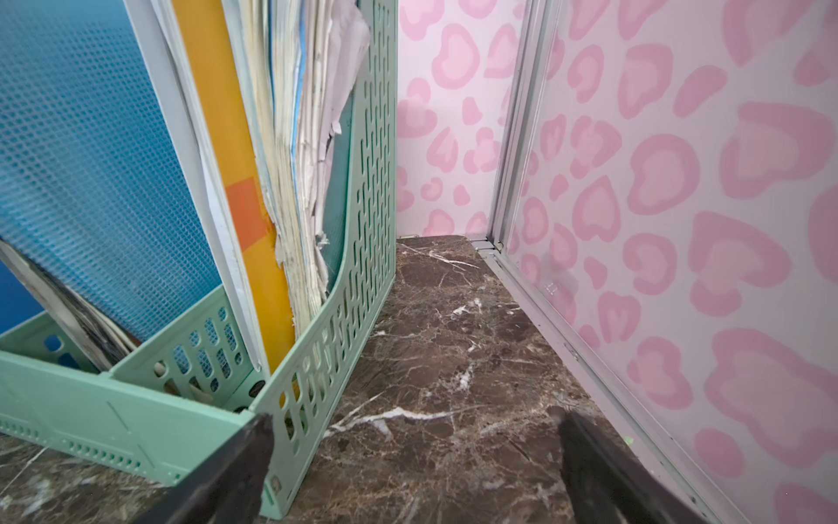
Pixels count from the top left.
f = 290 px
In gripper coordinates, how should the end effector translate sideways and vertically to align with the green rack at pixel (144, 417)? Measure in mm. Shift 142 millimeters left and 47 millimeters down.
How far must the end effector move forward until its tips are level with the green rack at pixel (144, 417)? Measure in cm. About 3.9 centimeters, forward only.
